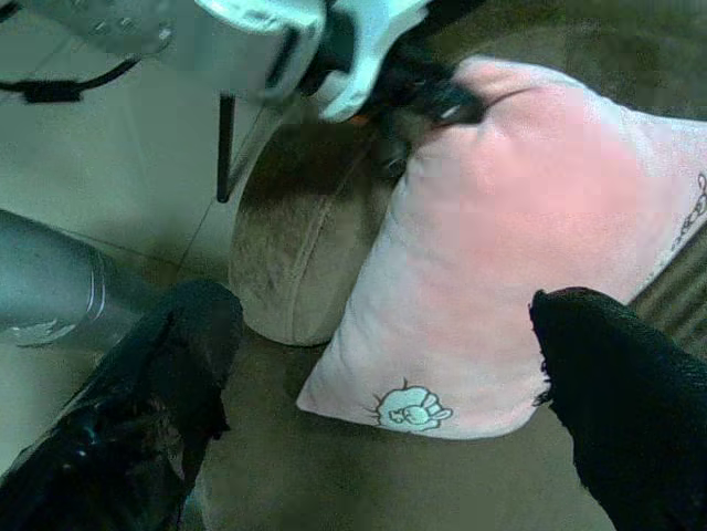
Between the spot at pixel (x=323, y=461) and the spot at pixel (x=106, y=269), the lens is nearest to the spot at pixel (x=106, y=269).
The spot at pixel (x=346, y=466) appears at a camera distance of 47.0 cm.
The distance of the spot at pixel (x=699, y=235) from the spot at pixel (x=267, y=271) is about 47.2 cm.
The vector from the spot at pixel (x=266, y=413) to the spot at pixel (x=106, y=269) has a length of 22.6 cm.
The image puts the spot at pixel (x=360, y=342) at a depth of 42.2 cm.
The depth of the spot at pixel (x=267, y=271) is 43.0 cm.
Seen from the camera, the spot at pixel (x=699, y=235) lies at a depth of 49.7 cm.
